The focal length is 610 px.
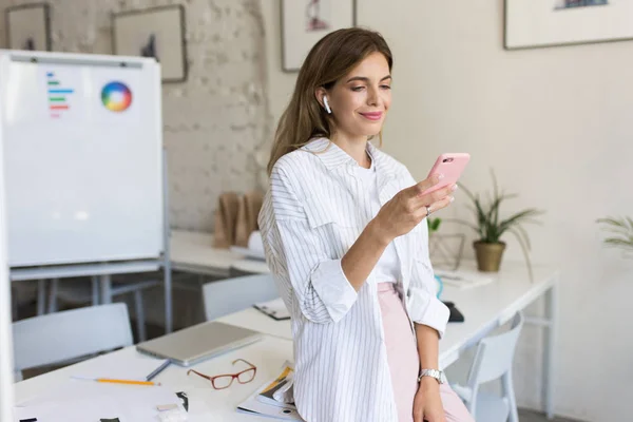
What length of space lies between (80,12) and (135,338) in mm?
2219

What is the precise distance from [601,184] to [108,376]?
6.36 ft

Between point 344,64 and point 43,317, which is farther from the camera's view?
point 43,317

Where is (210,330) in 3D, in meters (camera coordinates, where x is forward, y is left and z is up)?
(1.76, 0.31, -0.35)

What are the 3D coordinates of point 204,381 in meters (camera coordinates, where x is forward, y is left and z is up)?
(1.44, 0.27, -0.40)

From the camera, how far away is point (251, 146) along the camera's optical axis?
3.42 metres

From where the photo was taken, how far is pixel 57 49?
430 centimetres

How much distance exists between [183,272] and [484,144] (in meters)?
1.97

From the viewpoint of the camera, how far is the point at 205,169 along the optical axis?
3.65m

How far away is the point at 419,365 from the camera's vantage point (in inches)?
51.8

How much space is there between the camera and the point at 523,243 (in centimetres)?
260

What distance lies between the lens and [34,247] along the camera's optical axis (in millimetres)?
2594

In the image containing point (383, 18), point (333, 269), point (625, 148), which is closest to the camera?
point (333, 269)

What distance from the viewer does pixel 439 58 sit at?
2678 mm

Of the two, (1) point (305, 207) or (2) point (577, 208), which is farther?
(2) point (577, 208)

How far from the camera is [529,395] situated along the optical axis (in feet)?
8.66

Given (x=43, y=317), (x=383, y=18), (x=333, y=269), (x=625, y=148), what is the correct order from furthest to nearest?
(x=383, y=18) → (x=625, y=148) → (x=43, y=317) → (x=333, y=269)

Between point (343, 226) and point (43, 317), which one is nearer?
point (343, 226)

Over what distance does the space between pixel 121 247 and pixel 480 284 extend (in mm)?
1559

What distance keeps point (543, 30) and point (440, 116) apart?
0.55m

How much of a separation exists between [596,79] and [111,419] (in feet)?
6.89

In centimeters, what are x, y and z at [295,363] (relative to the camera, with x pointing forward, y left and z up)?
(123, 4, -31)

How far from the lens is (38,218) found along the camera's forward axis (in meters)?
2.59
